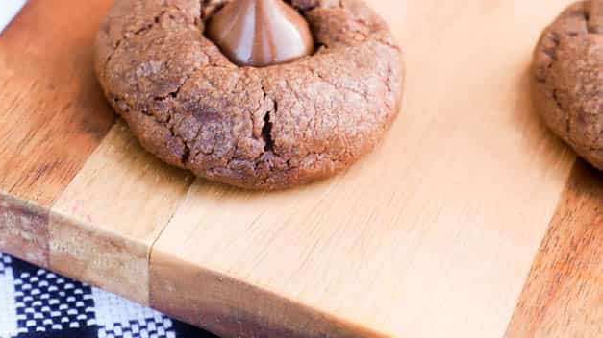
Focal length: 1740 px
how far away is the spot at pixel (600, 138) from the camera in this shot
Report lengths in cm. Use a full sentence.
In camera coordinates, the spot at pixel (600, 138) has a depth of 34.1 centimeters.

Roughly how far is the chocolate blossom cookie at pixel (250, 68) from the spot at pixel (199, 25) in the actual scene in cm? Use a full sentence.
In the real scene, the chocolate blossom cookie at pixel (250, 68) and the spot at pixel (199, 25) are separated by 1.8 centimeters, point to point.

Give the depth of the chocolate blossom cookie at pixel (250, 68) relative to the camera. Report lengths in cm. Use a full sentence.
Looking through the camera, the chocolate blossom cookie at pixel (250, 68) is about 34.3 centimeters away.

